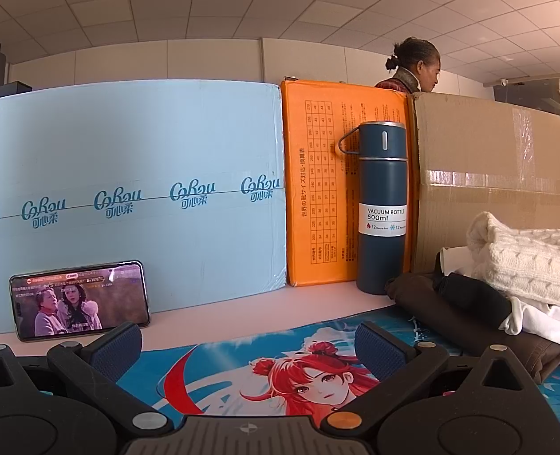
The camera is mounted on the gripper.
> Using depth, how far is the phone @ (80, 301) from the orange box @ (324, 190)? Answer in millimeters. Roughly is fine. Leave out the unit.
340
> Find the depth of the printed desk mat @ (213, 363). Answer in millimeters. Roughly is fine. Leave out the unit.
267
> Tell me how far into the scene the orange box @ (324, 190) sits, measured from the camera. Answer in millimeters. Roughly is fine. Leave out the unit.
454
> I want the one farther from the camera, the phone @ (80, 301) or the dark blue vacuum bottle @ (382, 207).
dark blue vacuum bottle
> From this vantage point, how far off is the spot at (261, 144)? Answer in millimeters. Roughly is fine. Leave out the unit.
410
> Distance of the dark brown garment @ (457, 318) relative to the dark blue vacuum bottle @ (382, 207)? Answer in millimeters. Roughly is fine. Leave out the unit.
178
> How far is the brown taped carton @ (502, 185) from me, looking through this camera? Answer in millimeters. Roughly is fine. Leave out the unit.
439
